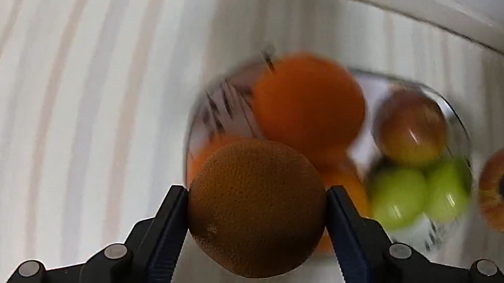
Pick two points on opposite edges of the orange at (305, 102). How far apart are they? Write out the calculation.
True span ≈ 7.5 cm
Opposite edges: (260, 77), (359, 132)
Apparent span = √((359 - 260)² + (132 - 77)²) = 113 px
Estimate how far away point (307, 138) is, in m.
0.189
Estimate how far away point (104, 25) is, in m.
0.250
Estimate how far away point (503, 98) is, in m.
0.321
